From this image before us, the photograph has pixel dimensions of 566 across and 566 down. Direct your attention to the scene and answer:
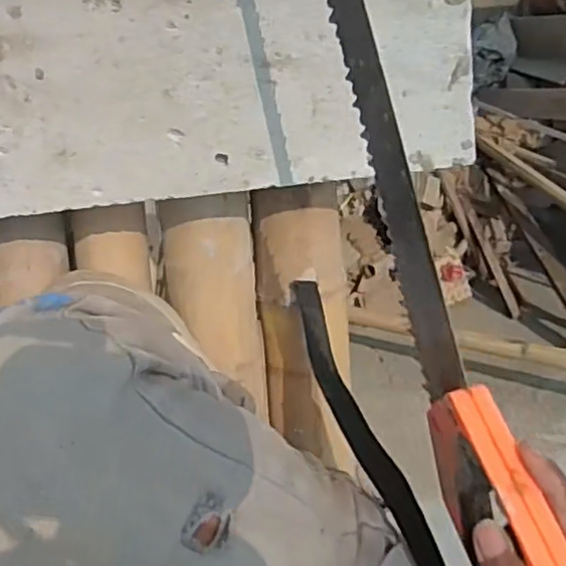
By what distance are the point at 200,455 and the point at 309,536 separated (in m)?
0.112

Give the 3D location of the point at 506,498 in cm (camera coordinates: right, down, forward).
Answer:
(11.1, 10.6, 39.1)

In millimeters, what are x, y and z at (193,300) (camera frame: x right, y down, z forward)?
(-92, 13, 640)

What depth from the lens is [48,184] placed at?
0.505 metres

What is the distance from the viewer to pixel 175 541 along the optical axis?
23.7cm

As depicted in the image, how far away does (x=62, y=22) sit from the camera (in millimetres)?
471

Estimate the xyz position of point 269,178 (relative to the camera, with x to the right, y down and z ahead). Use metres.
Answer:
(-0.014, -0.092, 0.547)

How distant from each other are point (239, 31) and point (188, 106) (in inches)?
2.96

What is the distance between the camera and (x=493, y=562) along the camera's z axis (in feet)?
1.286

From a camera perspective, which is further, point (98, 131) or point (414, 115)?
point (414, 115)

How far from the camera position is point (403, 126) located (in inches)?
22.18

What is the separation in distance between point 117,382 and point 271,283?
45.3cm

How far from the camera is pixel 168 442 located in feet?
0.794

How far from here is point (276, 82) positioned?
52.6cm

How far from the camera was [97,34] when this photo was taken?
480 millimetres

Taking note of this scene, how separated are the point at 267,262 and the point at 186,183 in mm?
165

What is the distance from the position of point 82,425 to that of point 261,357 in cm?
49.9

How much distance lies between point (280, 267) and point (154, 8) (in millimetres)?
289

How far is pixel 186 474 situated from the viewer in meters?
0.246
